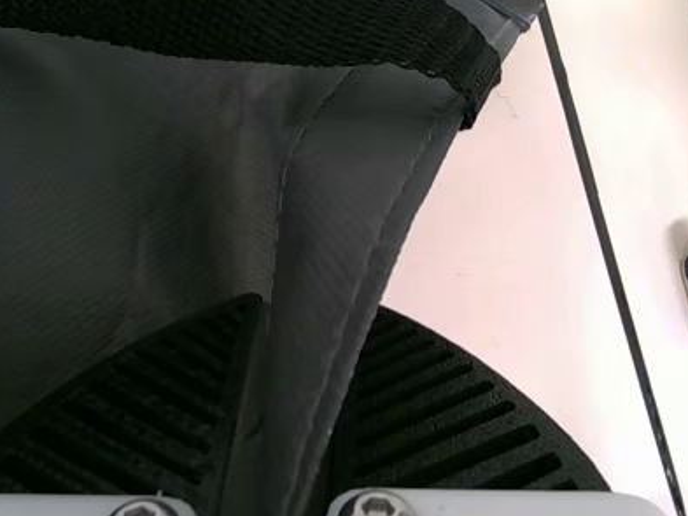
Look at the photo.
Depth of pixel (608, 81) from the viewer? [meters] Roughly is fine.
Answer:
About 0.60m from the camera.
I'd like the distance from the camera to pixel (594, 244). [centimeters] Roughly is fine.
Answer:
Pixel (594, 244) sits about 55cm away.
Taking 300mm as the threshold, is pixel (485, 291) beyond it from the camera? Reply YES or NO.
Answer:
YES
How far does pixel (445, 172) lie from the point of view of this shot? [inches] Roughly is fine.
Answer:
I'd estimate 18in.
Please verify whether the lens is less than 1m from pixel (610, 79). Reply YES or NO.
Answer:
YES
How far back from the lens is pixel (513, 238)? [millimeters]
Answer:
It's about 490mm away.
